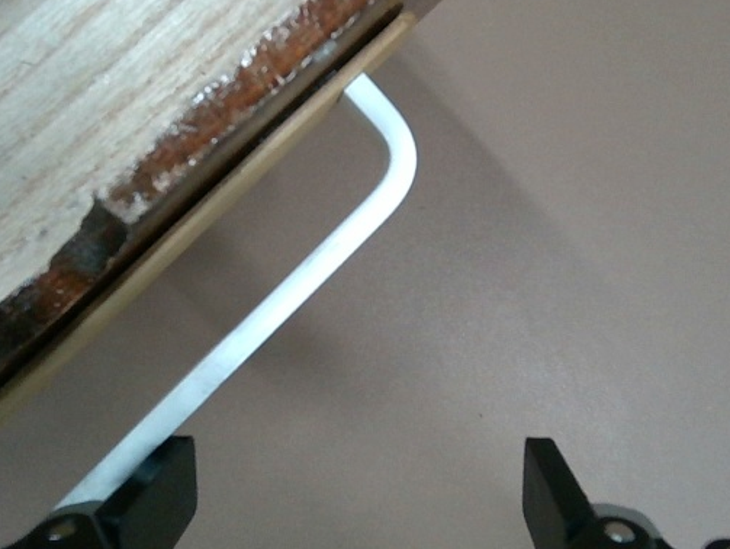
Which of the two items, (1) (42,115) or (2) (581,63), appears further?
(2) (581,63)

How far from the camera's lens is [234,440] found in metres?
0.286

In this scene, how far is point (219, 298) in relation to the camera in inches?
11.19

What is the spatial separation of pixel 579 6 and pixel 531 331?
185 millimetres

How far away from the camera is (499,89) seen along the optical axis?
30.0cm

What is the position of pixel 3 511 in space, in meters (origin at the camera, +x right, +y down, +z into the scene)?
(-0.169, 0.111, 0.275)

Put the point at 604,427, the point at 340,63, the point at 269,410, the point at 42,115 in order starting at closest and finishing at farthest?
the point at 340,63, the point at 42,115, the point at 269,410, the point at 604,427

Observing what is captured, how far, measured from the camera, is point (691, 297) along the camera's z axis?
12.36 inches

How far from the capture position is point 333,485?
291 millimetres

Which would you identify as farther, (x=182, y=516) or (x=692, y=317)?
(x=692, y=317)

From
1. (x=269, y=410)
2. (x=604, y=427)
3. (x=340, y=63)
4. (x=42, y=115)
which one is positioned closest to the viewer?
(x=340, y=63)

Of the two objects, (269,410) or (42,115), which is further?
(269,410)

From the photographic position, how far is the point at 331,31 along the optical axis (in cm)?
10.8

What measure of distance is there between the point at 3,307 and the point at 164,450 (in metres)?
0.055

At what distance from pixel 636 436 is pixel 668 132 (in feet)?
0.571

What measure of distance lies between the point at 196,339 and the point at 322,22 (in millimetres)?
208

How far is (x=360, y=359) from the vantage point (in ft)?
0.960

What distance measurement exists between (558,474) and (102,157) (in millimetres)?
142

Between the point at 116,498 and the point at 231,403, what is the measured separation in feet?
0.543

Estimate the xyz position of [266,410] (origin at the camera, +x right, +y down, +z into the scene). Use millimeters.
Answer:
(-49, 68, 287)

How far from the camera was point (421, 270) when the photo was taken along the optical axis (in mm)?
296

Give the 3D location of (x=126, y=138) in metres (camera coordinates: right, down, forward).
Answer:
(-0.065, -0.037, 0.156)

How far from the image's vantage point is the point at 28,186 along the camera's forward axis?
155mm
